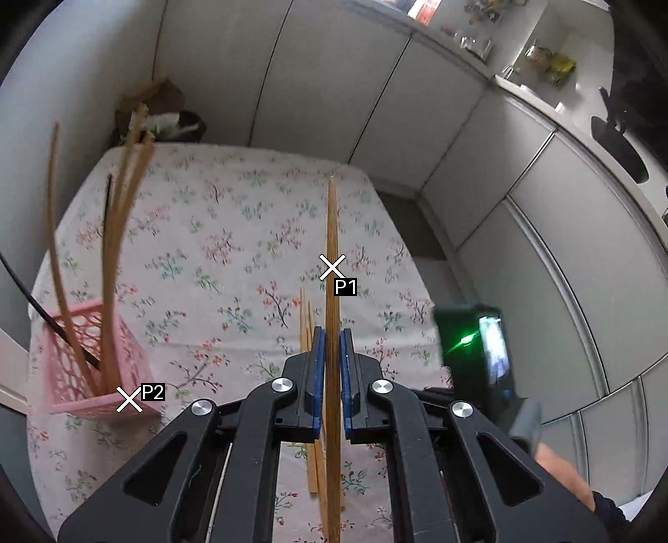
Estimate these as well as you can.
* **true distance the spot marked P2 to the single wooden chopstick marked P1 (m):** 0.16
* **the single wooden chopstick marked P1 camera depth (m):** 0.16
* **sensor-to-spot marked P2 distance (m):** 0.11
